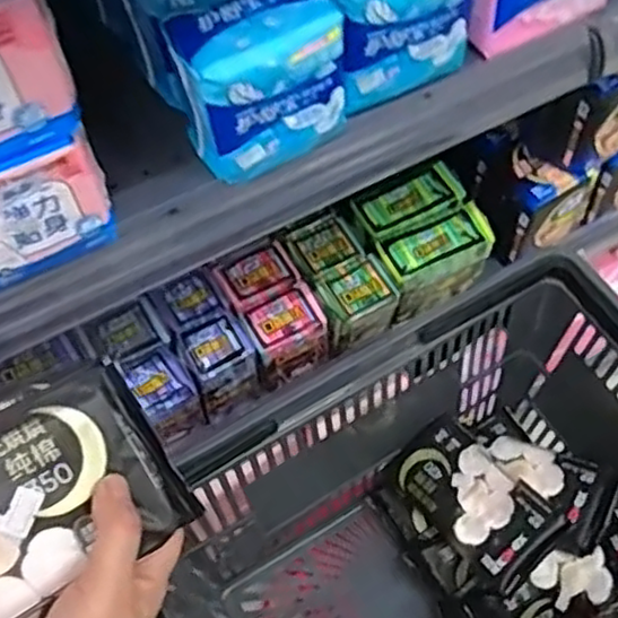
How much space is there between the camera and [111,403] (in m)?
0.38

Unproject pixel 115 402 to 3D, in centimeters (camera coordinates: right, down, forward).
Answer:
(-9.6, 4.8, 38.3)

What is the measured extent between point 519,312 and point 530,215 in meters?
0.11

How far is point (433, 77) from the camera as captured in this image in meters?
0.56

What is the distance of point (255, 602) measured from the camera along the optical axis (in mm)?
748

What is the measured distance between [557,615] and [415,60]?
19.56 inches

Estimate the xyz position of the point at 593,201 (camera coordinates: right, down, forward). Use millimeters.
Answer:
(324, -121, 857)

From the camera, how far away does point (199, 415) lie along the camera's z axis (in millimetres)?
753

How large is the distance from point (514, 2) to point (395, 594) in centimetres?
54.8

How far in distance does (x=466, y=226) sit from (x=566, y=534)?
0.33 m

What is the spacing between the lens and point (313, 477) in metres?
0.78

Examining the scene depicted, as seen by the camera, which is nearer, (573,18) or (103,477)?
(103,477)

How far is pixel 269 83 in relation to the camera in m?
0.49

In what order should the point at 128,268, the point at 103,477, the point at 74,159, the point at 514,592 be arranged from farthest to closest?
the point at 514,592, the point at 128,268, the point at 74,159, the point at 103,477

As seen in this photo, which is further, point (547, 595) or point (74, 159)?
point (547, 595)

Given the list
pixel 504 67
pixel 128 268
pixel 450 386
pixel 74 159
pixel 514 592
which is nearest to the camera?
pixel 74 159

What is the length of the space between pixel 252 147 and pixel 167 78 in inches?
3.90

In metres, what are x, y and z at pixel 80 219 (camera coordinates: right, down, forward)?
(-0.145, -0.056, 0.496)

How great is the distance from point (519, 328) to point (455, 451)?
14.3 cm

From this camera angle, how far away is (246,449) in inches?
24.22

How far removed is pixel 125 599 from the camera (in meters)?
0.34

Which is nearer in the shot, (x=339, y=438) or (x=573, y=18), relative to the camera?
(x=573, y=18)

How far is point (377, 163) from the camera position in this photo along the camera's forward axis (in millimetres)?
584
